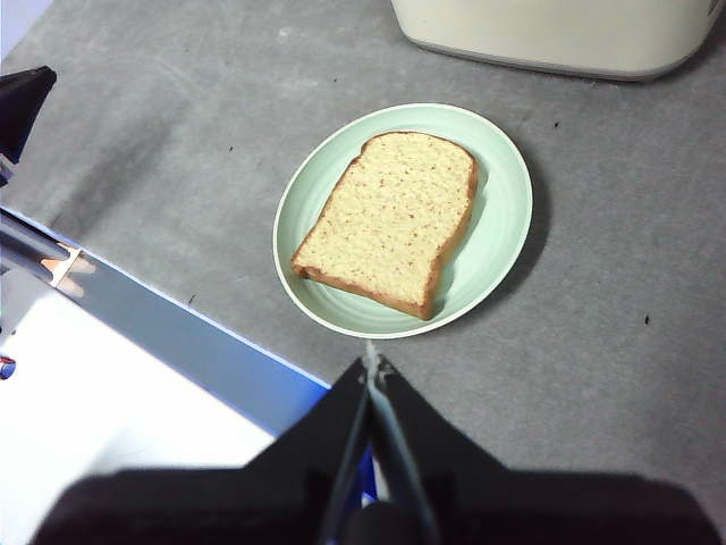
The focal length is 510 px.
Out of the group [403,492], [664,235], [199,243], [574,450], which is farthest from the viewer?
[199,243]

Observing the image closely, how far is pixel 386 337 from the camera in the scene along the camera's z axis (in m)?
0.35

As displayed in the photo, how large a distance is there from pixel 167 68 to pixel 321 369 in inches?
16.40

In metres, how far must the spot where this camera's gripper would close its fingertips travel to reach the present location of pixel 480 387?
0.22

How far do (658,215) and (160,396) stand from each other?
1.277ft

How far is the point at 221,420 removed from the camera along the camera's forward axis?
1.266 feet

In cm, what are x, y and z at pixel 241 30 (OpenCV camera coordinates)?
(-14.5, -26.7, 57.0)

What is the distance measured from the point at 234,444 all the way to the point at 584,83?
1.247 ft

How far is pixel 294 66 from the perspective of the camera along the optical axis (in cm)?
51.7

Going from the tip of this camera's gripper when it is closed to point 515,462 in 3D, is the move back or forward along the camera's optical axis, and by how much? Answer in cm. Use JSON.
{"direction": "forward", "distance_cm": 17.5}

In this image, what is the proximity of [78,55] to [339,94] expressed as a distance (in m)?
0.41

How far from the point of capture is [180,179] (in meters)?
0.50

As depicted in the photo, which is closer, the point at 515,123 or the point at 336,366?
the point at 336,366

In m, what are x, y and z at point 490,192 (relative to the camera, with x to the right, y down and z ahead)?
(0.089, -0.059, 0.384)

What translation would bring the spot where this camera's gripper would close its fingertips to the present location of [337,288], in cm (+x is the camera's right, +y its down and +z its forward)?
(-2.6, -1.2, 25.0)

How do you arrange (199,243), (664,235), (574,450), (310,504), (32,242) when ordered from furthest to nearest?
(32,242) > (199,243) > (664,235) > (574,450) > (310,504)

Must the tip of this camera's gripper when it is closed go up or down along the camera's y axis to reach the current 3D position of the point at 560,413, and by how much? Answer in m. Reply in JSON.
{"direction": "down", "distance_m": 0.061}

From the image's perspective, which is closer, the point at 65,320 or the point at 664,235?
the point at 664,235

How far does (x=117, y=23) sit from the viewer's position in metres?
0.66

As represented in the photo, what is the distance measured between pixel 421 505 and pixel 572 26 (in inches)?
14.28

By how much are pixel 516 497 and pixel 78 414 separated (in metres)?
0.46

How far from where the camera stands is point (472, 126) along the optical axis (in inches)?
15.46

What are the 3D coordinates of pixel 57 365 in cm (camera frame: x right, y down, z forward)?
(-27.9, 8.3, 45.5)

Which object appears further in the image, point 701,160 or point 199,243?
point 199,243

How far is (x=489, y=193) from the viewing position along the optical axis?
38.4 centimetres

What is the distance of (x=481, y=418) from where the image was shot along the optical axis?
1.066 ft

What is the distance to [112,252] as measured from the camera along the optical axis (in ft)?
1.61
